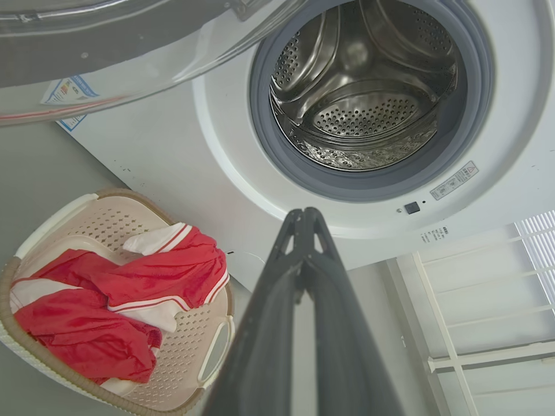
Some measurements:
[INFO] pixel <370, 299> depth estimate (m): 1.473
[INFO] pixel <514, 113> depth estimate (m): 0.348
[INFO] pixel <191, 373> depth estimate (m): 0.454
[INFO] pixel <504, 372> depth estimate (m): 1.490
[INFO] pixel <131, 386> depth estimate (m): 0.461
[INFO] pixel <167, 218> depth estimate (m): 0.482
